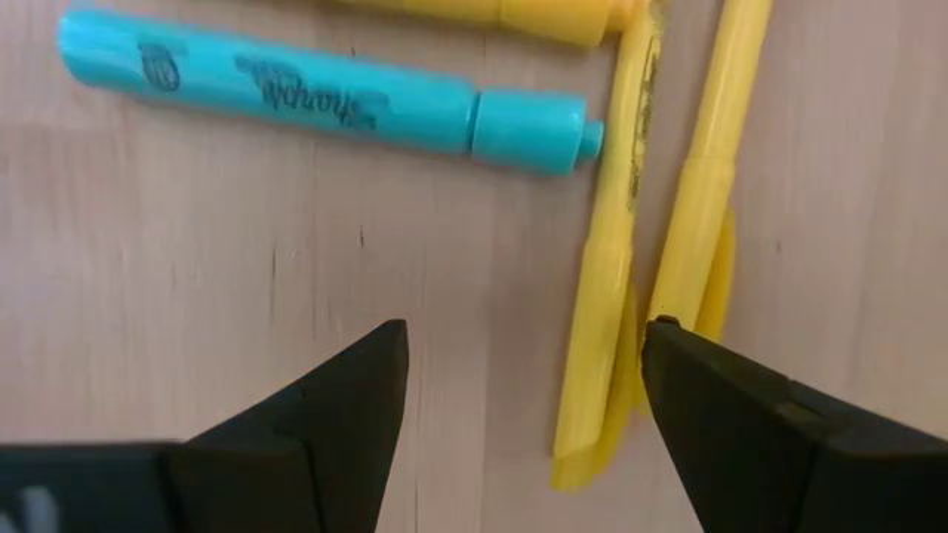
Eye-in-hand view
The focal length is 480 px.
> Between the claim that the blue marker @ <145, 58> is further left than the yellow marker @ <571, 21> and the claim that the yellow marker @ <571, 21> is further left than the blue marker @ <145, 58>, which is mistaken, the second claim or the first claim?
The second claim
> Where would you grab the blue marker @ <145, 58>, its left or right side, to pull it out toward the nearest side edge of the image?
Left
